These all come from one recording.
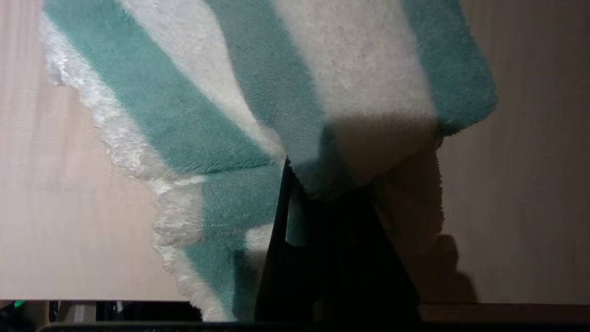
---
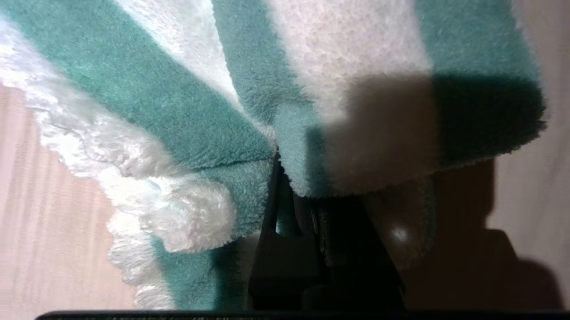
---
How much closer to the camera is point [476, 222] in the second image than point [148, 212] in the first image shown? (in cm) 8.1 centimeters.
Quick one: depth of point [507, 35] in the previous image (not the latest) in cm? 17.2 centimeters.
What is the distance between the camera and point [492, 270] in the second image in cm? 11.4 centimeters.
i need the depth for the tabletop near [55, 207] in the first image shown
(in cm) 19.3 centimeters.
